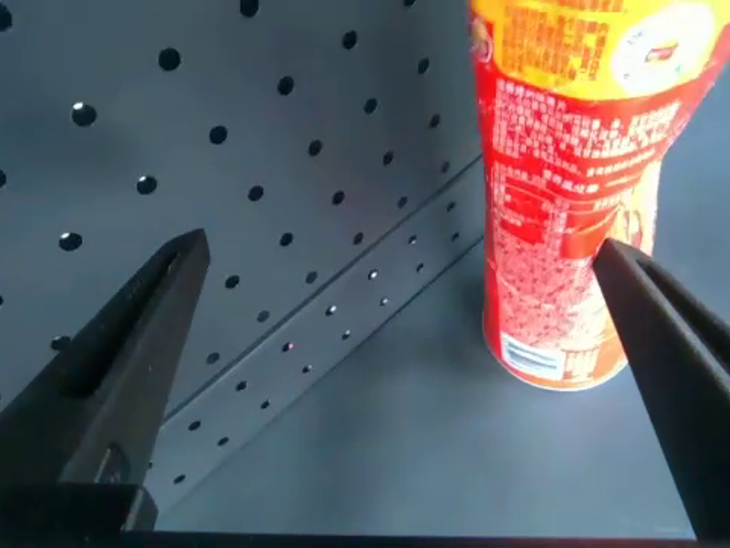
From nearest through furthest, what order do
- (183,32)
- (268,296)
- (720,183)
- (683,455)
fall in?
(683,455) < (183,32) < (268,296) < (720,183)

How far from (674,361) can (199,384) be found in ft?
0.53

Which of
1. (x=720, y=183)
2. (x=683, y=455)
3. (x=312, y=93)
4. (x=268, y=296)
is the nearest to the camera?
(x=683, y=455)

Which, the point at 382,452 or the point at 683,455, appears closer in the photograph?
the point at 683,455

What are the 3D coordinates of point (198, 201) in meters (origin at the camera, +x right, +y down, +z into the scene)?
(-0.050, -0.022, 0.150)

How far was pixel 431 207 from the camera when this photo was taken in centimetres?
22.7

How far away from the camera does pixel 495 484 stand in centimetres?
21.0

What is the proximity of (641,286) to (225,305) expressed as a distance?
0.435ft

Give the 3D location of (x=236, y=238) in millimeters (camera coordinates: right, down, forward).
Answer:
(-43, -12, 167)

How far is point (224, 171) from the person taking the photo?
0.491 feet

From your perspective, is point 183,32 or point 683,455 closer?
point 683,455

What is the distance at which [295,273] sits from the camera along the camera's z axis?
0.20 meters

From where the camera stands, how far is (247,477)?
0.759ft

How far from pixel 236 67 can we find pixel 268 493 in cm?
18.2

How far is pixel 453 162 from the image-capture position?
0.717 ft

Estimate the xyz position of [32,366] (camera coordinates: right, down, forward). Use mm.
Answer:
(-98, 27, 145)

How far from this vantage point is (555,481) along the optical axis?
0.21 m

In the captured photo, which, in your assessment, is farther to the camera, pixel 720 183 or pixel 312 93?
pixel 720 183

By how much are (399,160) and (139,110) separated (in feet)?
0.33

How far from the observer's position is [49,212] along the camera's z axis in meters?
0.12

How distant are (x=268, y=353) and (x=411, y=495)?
87mm

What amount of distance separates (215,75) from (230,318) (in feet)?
0.29

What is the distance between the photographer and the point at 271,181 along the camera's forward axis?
0.535 ft
